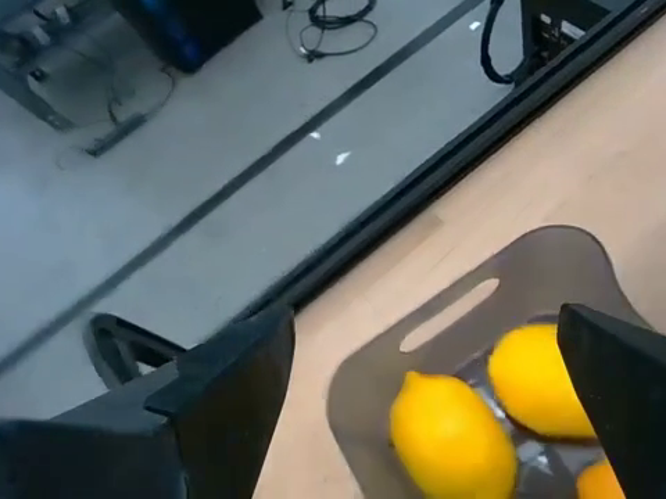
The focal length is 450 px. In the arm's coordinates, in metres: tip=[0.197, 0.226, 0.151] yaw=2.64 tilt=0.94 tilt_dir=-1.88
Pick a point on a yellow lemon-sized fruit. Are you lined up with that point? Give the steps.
Yellow lemon-sized fruit: at (453, 444)
Spot straight below the gripper: (475, 423)
Gap right in the picture ≈ -0.010 m
Gap up in the picture ≈ -0.008 m
Picture right, in the arm's axes = (cos(yaw), sin(yaw)) = (cos(2.64), sin(2.64)) = (-0.877, 0.481)
Picture up, in the arm's axes = (-sin(yaw), cos(yaw)) = (-0.481, -0.877)
Move = gap right × picture right + gap up × picture up = -0.010 × (-0.877, 0.481) + (-0.008) × (-0.481, -0.877) = (0.013, 0.002) m
Target = tip + move = (0.197, 0.226) + (0.013, 0.002) = (0.210, 0.228) m
Length of the move = √(0.013² + 0.002²) = 0.013 m
Lined up (within 0.02 m)? 0.013 < 0.02, so yes
